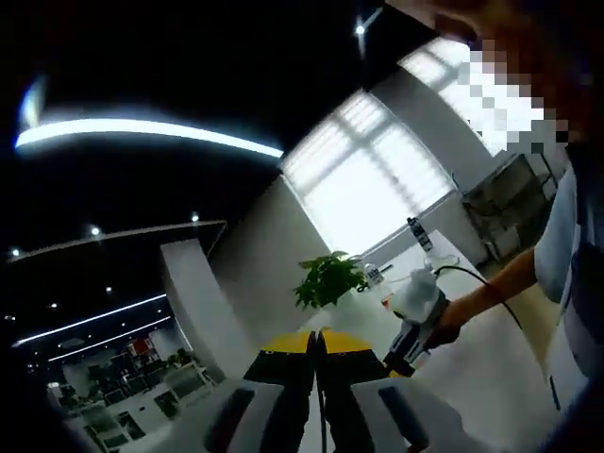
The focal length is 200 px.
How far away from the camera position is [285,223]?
2700 mm

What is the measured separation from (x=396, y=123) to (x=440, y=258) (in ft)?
5.984

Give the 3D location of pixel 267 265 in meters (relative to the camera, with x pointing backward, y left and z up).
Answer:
(-2.953, 0.671, -0.416)

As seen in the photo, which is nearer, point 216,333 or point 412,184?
point 412,184

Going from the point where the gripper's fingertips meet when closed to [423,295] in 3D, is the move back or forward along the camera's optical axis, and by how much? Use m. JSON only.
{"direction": "forward", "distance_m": 0.121}

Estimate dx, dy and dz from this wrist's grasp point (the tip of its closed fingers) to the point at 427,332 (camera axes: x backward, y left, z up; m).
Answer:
(-0.115, -0.176, -0.092)

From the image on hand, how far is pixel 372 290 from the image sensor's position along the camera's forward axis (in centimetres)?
114.9

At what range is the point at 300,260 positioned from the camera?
2.653 meters

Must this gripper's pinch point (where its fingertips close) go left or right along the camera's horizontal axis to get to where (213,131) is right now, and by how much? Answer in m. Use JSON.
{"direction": "left", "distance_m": 0.872}

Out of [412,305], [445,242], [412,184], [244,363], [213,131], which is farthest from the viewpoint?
[244,363]

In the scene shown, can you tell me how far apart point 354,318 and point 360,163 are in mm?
1849

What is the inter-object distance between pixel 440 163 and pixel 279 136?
2034 mm

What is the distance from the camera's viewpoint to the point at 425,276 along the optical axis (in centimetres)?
25.2

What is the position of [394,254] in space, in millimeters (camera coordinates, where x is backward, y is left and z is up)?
(-2064, -918, -178)

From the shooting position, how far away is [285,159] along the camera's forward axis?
2.646 meters

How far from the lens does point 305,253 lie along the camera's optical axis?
8.540 ft

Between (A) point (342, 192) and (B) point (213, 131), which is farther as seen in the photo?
(A) point (342, 192)

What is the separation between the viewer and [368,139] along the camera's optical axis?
2.071 meters

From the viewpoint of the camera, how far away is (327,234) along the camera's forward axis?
8.222 ft

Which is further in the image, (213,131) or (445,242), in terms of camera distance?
(213,131)

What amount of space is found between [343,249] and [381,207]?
694 mm

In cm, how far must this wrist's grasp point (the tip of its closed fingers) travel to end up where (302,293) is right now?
87.0

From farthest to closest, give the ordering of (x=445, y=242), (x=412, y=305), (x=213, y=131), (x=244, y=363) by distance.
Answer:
(x=244, y=363), (x=213, y=131), (x=445, y=242), (x=412, y=305)

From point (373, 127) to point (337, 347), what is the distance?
2462 millimetres

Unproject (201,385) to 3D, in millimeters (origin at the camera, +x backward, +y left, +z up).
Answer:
(-1396, 1141, -1522)

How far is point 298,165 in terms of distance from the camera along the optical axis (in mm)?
2576

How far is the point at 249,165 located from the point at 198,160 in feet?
2.599
